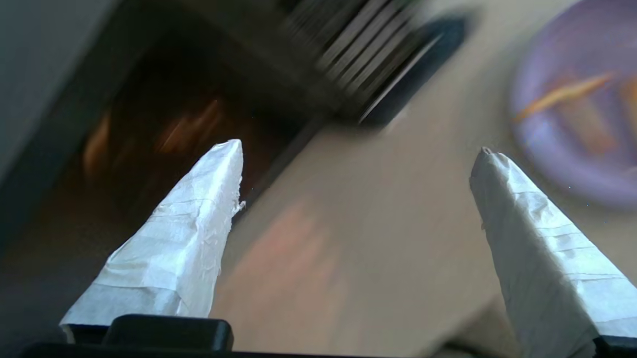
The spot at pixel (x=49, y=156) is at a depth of 25.0 cm.
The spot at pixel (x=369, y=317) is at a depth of 40.7 cm.
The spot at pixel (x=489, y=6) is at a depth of 38.1 cm.
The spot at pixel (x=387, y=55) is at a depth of 33.5 cm.
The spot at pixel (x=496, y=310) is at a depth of 35.1 cm.
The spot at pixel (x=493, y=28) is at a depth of 37.7 cm.
